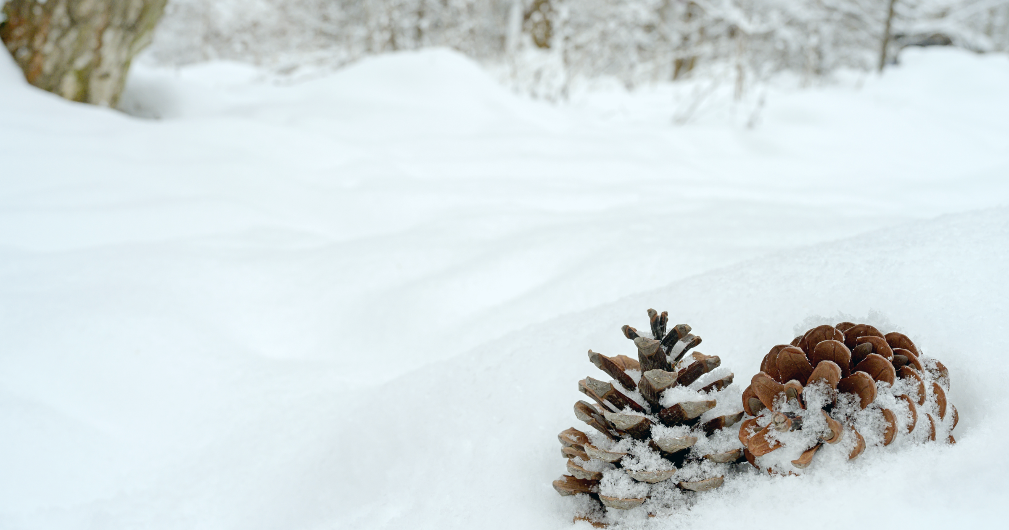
<question>Quick question, how long is the pine cone at x=843, y=397? No need to be exact.</question>
<answer>Roughly 6 centimetres at its longest.</answer>
